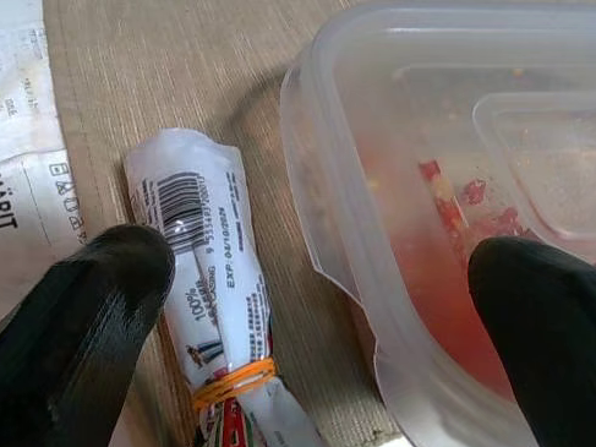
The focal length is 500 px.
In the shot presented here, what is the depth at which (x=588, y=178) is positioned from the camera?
19.9 cm

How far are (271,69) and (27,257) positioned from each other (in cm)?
13.2

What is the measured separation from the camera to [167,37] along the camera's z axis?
23.0 cm

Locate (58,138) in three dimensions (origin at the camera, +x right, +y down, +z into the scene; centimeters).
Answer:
(-9.5, -3.3, 19.0)

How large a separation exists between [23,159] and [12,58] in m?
0.061

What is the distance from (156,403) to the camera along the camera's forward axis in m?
0.147

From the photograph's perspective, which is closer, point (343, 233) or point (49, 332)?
point (49, 332)

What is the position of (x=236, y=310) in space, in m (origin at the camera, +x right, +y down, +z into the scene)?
(-0.017, 0.024, 0.136)

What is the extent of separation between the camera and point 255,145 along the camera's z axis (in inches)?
8.03

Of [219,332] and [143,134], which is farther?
[143,134]

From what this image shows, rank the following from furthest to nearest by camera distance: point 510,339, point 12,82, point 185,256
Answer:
1. point 12,82
2. point 185,256
3. point 510,339

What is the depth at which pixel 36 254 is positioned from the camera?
0.163 metres

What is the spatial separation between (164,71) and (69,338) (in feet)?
0.583

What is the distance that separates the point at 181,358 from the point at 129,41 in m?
0.156

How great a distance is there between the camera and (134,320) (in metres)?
0.084

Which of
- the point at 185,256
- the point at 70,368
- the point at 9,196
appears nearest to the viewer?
the point at 70,368

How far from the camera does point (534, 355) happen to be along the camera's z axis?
8.2 cm

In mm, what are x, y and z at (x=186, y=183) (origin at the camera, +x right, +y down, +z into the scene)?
(-36, -13, 156)

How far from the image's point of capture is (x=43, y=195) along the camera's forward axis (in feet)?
0.575

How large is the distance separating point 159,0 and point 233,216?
15.4cm

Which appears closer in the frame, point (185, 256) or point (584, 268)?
point (584, 268)

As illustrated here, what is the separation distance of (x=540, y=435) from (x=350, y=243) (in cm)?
5.6

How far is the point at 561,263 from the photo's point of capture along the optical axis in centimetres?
8.0
